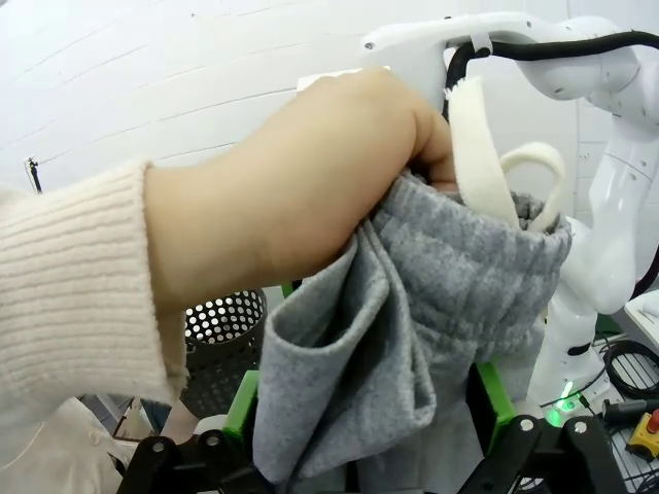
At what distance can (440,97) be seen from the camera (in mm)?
341

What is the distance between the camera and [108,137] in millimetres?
1631

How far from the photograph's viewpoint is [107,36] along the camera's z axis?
140.1 cm

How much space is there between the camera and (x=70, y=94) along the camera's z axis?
1.522 m

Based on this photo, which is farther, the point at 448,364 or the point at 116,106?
the point at 116,106

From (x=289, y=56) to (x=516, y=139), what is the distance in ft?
3.635

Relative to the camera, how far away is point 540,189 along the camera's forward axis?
1618mm

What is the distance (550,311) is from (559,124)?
4.249ft

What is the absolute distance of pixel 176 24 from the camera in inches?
55.39

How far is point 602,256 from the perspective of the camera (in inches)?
19.35

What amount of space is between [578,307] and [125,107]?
196.1 centimetres

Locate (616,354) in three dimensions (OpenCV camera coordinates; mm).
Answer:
(769, 272, 756)

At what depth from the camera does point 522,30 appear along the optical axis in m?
0.314

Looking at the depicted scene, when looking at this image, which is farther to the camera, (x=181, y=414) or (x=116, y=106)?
(x=116, y=106)

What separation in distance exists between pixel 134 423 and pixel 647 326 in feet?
7.000

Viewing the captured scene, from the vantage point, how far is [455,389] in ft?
0.412

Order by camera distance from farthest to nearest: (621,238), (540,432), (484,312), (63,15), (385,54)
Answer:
(63,15) → (621,238) → (385,54) → (484,312) → (540,432)

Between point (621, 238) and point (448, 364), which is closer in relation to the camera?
point (448, 364)

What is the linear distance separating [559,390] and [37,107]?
258.6 cm

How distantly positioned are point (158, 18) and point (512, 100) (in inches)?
66.93

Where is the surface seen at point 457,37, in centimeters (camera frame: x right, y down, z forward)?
(13.3, -22.1, 32.2)

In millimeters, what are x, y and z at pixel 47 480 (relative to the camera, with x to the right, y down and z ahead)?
(-413, 335, 357)

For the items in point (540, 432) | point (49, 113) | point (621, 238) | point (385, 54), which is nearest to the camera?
point (540, 432)
